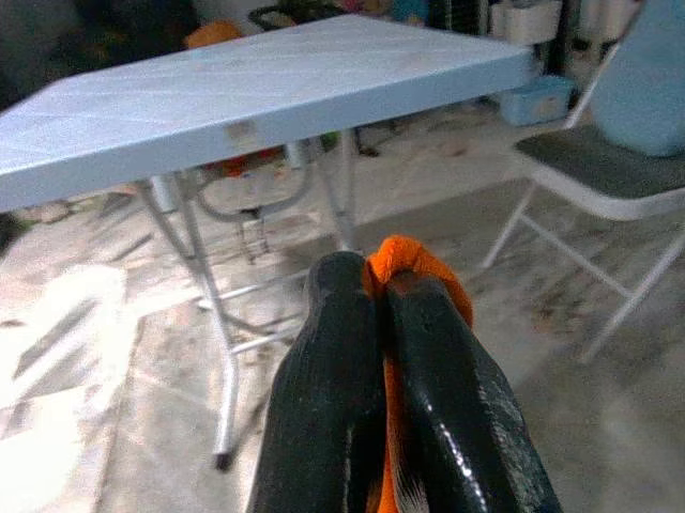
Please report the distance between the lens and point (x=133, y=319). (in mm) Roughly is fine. Looks like 1307 millimeters.
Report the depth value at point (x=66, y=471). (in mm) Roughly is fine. I'd say 933 millimeters.
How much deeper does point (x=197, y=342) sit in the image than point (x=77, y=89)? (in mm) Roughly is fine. 397 millimeters farther.
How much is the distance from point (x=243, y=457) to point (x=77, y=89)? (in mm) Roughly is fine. Roughly 795 millimeters in a straight line.
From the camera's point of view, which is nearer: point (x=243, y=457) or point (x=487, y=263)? It's point (x=243, y=457).
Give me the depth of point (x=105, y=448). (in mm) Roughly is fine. The depth is 966 millimeters.
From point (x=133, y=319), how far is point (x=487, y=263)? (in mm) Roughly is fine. Around 1077 millimeters.
